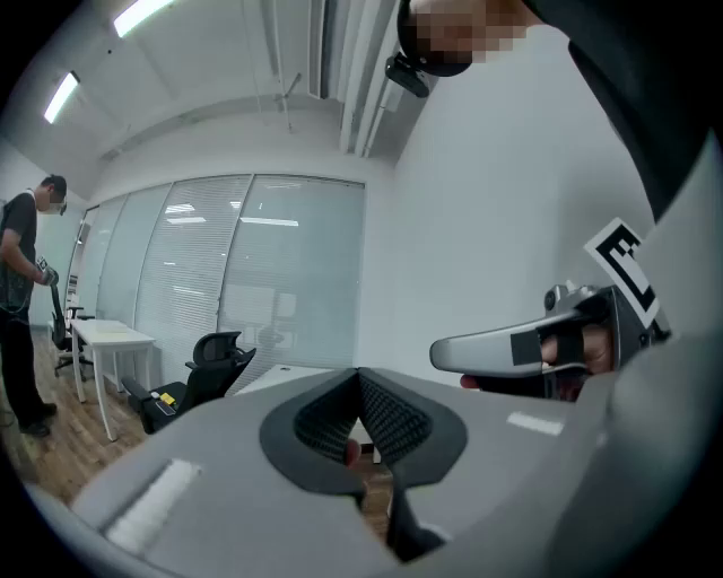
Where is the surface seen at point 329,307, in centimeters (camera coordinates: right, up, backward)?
(-22.3, -15.1, -123.9)

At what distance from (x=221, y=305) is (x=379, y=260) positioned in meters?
1.282

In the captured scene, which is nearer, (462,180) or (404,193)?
(462,180)

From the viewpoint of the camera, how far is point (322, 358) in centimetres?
117.2

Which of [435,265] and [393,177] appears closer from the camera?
[435,265]

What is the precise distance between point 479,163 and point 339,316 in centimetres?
121.3

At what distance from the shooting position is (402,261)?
1.213m

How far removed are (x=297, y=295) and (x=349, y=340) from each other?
1.668ft

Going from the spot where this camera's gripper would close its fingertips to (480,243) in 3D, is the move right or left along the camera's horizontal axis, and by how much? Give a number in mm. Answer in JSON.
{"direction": "right", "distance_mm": 453}

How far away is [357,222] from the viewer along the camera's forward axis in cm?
138.5

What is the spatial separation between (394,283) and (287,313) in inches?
32.96

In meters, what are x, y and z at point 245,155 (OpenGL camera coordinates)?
(-1.182, 1.377, -1.310)

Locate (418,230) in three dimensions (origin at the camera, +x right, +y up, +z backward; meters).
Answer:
(0.374, 0.359, -1.020)

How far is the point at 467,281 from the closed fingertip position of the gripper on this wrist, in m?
0.671

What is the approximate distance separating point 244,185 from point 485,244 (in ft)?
6.160

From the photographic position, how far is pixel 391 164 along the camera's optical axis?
1.524 meters

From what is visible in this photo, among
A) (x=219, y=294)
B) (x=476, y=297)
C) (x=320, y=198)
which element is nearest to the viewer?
(x=476, y=297)

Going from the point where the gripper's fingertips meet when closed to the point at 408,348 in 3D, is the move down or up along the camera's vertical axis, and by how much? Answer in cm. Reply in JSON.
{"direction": "down", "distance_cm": 32.6}

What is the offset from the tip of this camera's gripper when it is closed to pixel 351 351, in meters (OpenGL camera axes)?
(-0.064, -0.424, -1.104)

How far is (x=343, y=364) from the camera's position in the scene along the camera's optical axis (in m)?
1.189

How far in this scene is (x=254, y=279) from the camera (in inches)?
46.36

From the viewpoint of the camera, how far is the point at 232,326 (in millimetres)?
1093

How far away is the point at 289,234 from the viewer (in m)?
1.276

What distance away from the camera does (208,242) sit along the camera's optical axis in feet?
3.742

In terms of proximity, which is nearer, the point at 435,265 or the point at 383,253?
the point at 435,265

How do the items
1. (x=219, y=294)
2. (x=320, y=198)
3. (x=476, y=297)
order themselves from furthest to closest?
(x=320, y=198), (x=219, y=294), (x=476, y=297)

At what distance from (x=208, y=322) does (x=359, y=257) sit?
1305 mm
